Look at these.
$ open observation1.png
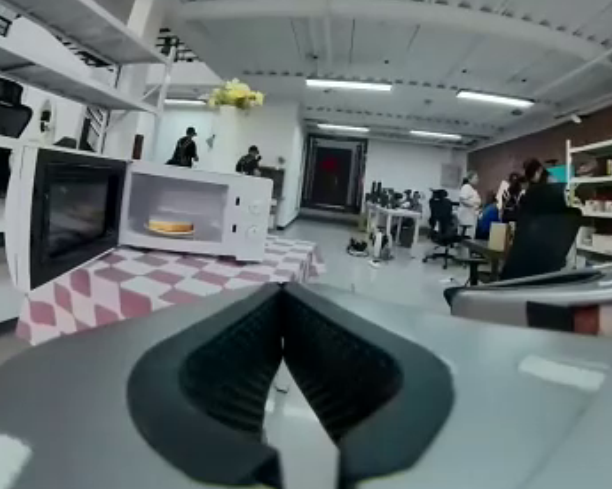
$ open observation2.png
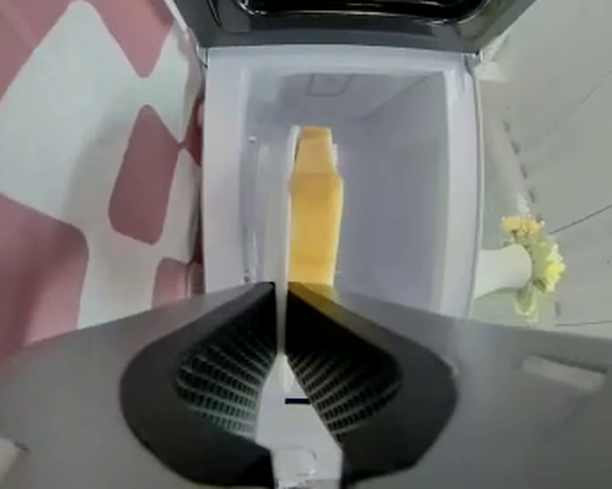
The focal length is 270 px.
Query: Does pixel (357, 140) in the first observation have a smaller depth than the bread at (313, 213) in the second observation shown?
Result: No
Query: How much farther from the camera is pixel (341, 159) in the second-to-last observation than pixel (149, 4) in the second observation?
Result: 4.61 metres
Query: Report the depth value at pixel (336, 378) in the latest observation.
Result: 0.09 metres
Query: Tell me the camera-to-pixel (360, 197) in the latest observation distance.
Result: 0.45 metres
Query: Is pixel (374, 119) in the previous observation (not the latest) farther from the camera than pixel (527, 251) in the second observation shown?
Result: Yes
